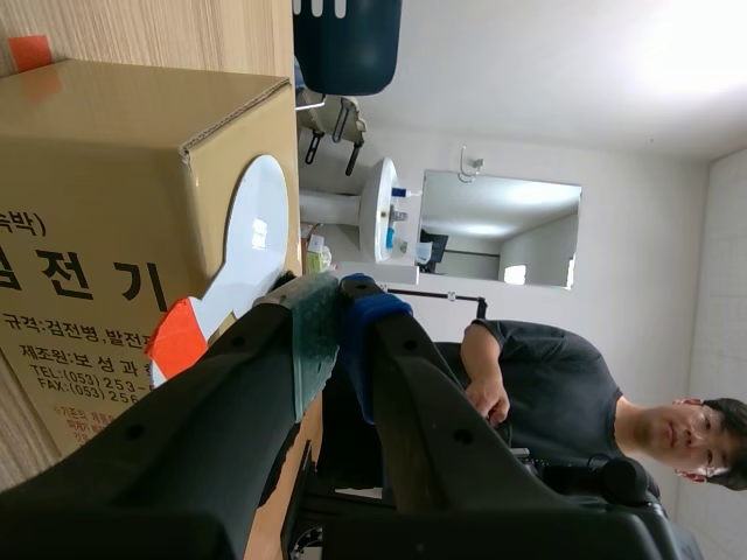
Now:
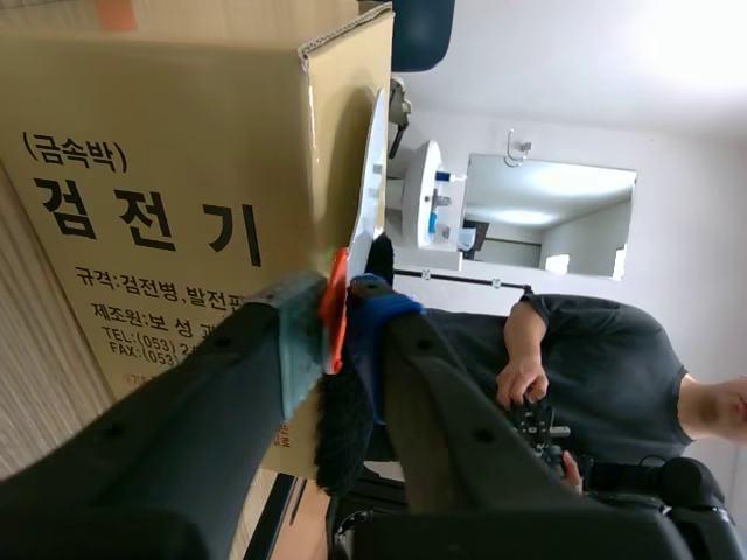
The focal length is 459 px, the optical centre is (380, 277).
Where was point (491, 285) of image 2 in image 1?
[447, 298]
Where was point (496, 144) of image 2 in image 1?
[450, 160]
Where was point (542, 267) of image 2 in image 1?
[500, 278]
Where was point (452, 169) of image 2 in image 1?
[408, 185]
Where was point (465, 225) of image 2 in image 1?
[422, 239]
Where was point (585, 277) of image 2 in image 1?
[540, 287]
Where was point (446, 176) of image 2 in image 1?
[402, 192]
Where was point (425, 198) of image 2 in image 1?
[381, 214]
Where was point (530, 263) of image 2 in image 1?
[489, 273]
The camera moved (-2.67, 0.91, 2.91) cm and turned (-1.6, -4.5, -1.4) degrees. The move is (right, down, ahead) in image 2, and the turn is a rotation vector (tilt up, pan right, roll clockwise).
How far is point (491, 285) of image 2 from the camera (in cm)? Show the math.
Match in image 1: (447, 298)
Lens distortion: small
Without the rotation = (447, 298) rotated by (1.6, 4.5, 1.4) degrees = (484, 287)
Parallax in x = 484 - 491 = -7 px, too small to triangulate
Estimated depth ~ 187.0 cm
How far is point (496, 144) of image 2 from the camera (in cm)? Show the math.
Match in image 1: (450, 160)
Lens distortion: small
Without the rotation = (450, 160) rotated by (1.6, 4.5, 1.4) degrees = (491, 147)
Parallax in x = 491 - 496 = -5 px, too small to triangulate
Estimated depth ~ 252.6 cm
